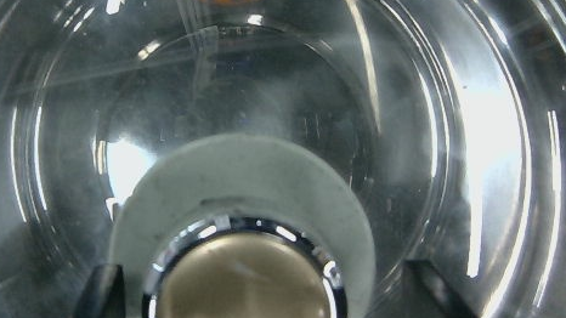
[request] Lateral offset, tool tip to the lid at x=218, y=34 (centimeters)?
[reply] Left: 1.3 cm.
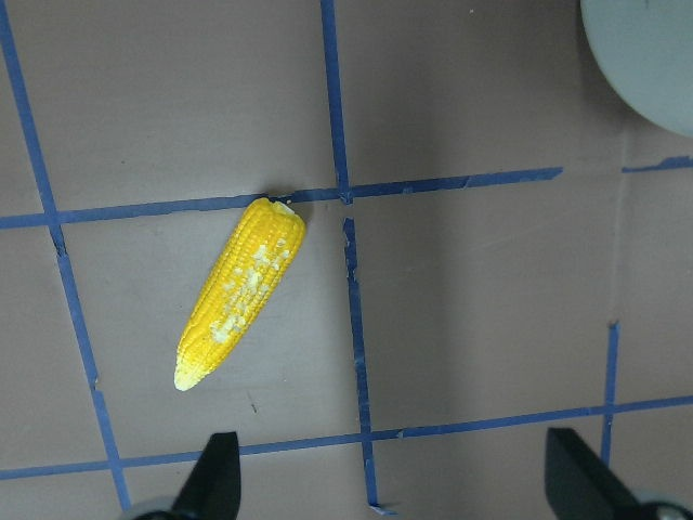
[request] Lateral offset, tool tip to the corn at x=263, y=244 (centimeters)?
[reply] Left: 7.9 cm.
